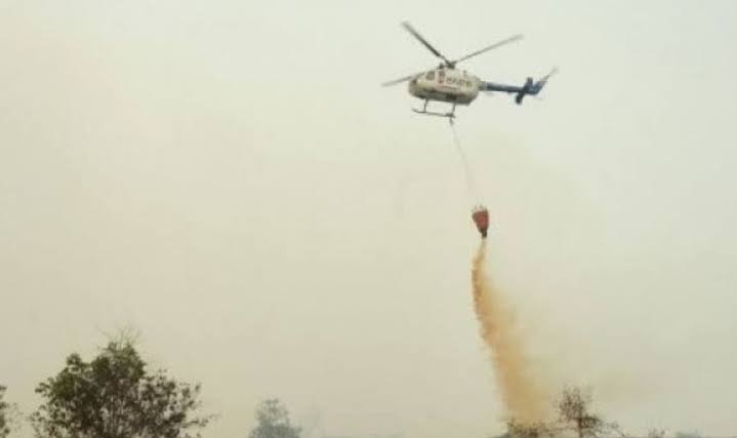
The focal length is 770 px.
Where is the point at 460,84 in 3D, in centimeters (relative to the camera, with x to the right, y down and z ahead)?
(669, -974, 5603)

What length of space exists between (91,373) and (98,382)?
74 cm

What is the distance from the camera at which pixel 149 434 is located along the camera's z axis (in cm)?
5250

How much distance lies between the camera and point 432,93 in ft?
182

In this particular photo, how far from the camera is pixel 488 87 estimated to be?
193 feet

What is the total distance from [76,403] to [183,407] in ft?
23.4

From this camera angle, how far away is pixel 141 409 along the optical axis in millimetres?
52344

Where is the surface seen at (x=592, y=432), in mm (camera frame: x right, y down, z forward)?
(17688, 16800, 60844)

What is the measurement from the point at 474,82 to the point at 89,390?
112 ft

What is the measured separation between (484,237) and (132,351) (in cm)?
2519

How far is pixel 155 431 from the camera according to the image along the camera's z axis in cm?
5256

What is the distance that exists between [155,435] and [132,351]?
590 cm

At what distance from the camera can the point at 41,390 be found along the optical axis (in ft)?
164

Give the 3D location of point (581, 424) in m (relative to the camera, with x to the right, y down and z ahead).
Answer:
(16.61, 15.97, 60.16)

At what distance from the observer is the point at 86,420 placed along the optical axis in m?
50.4

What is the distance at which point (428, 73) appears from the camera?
5500 centimetres

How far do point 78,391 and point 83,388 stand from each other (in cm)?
38

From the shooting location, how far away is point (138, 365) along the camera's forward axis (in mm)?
52625
